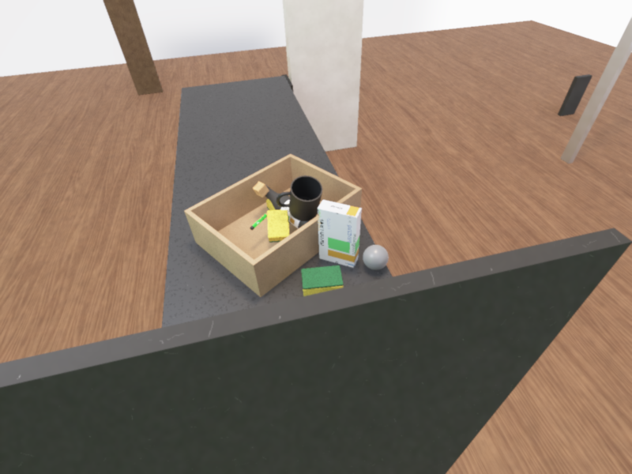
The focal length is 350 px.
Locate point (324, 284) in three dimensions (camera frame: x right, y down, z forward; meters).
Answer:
(0.020, 0.117, 0.866)

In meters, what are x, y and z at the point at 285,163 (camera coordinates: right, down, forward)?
(-0.100, -0.240, 1.157)

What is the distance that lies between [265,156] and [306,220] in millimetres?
539

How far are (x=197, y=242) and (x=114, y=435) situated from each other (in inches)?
29.40

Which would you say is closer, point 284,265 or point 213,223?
point 284,265

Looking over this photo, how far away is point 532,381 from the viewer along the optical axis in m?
1.351

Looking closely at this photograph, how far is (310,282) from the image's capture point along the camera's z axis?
87.3cm

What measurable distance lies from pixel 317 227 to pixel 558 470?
1.121 metres

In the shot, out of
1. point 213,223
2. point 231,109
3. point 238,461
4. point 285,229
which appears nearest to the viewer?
point 238,461

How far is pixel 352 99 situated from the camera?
244.3cm

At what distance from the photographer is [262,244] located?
3.367 ft

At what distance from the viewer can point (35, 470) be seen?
0.333 m

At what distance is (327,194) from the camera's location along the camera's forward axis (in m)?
1.124

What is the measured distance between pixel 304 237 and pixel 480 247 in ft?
4.357

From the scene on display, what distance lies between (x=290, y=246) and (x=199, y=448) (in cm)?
53.8

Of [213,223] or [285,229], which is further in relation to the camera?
[213,223]

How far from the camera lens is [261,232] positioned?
41.90 inches

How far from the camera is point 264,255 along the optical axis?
83.0 cm

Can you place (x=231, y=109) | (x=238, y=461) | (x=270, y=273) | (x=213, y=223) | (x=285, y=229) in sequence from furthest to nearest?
(x=231, y=109) > (x=213, y=223) > (x=285, y=229) > (x=270, y=273) > (x=238, y=461)

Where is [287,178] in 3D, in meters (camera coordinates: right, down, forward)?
(-0.098, -0.200, 1.195)

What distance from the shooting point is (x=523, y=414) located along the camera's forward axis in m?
1.266

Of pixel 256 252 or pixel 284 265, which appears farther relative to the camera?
pixel 256 252

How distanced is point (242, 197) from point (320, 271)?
1.203 feet
